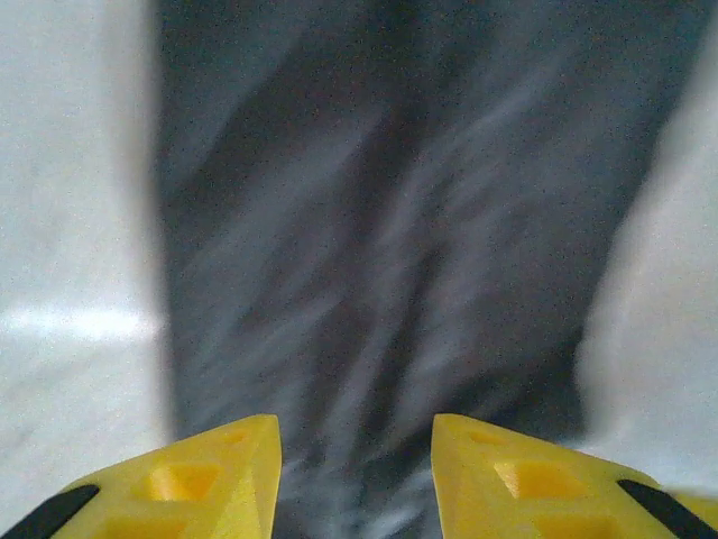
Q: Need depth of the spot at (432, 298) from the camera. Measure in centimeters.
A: 19 cm or so.
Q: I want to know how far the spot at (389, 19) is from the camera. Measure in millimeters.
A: Approximately 135 mm.
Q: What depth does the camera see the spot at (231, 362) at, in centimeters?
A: Depth: 16 cm.
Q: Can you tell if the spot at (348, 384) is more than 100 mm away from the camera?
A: yes
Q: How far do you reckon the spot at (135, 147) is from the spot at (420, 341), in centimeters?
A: Straight line: 14 cm.
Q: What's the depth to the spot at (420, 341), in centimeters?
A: The depth is 20 cm.
